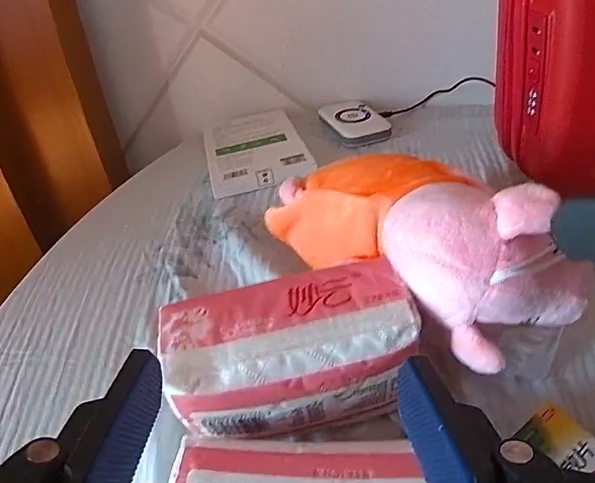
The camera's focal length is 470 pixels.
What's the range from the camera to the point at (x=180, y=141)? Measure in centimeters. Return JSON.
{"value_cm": 60.4}
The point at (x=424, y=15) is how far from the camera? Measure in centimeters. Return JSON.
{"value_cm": 48.4}
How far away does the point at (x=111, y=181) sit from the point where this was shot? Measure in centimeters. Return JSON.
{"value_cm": 53.5}
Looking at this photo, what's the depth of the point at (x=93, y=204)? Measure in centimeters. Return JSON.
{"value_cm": 54.7}
